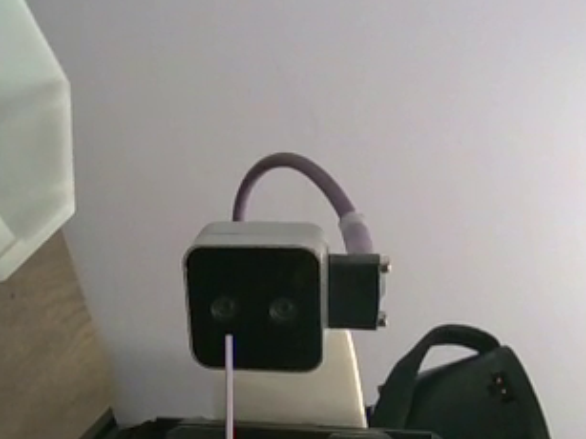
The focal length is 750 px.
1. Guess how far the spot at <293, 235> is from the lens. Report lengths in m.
0.230 m
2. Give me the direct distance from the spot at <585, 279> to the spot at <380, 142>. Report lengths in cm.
23.5 cm
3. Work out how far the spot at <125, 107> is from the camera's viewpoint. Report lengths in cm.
74.4 cm
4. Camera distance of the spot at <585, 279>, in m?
0.737 m
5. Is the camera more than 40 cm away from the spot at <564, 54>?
yes
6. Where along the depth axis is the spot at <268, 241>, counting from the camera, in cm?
22.4 cm
